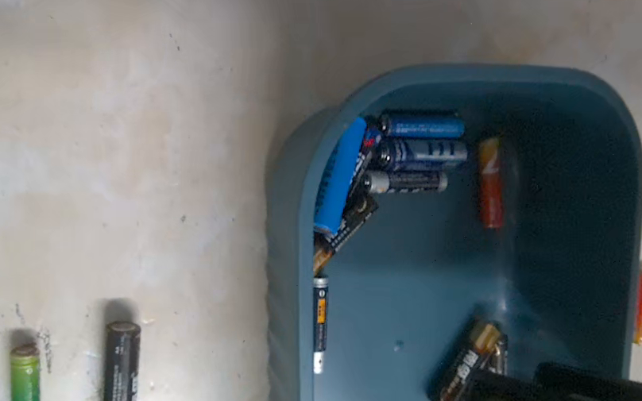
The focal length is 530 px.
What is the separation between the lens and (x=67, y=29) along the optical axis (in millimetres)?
194

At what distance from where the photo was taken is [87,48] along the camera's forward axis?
0.649 feet

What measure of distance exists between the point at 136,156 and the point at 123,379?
0.082 metres

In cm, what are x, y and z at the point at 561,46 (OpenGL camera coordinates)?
(12.8, 7.7, -29.7)

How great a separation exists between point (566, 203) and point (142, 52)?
0.203 meters

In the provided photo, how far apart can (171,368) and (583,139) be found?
0.206 meters

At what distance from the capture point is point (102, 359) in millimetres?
211

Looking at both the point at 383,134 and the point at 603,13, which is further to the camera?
the point at 603,13

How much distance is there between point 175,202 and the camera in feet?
0.713

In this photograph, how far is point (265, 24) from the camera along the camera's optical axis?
226 mm

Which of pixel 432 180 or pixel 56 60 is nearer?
pixel 56 60

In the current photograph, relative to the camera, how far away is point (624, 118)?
0.737 feet

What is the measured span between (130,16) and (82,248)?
0.086 metres

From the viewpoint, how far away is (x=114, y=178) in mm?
207

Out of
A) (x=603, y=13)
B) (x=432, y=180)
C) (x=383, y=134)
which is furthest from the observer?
(x=603, y=13)

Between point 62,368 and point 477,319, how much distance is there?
20.4 cm

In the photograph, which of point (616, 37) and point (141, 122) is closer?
point (141, 122)

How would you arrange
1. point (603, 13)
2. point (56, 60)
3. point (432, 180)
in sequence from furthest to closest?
point (603, 13) > point (432, 180) > point (56, 60)

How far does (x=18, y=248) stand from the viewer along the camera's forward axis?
7.65 inches

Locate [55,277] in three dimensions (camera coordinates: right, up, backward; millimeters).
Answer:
(-104, -28, -201)

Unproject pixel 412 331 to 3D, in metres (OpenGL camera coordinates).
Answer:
(0.045, -0.063, -0.272)

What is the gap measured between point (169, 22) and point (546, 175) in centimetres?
19.0

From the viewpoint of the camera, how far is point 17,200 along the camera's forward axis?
19.3cm
